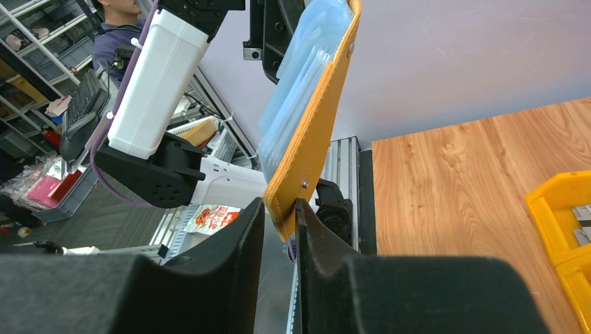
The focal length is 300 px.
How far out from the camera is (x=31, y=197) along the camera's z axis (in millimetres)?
2879

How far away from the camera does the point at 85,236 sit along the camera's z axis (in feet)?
8.535

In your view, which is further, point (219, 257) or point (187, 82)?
point (187, 82)

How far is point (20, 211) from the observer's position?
3160mm

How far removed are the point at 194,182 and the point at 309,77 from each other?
1.008 ft

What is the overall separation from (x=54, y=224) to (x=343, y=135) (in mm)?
3476

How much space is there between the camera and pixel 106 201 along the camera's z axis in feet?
9.492

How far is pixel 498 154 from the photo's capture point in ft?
1.935

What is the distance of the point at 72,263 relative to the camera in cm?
3.3

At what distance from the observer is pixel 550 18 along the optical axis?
1.770 ft

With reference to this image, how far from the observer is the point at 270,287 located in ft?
1.949

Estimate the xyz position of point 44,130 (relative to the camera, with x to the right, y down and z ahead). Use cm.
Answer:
(-299.9, -42.2, 359.2)

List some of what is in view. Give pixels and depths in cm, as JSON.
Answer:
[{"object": "holder", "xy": [313, 132], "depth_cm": 13.9}]

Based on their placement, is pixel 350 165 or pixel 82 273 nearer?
pixel 82 273

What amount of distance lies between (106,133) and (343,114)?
540 mm

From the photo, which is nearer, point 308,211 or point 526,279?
point 308,211

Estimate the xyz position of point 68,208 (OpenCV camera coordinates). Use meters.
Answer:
(-2.265, 0.437, 3.001)

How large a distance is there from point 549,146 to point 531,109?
0.376 ft
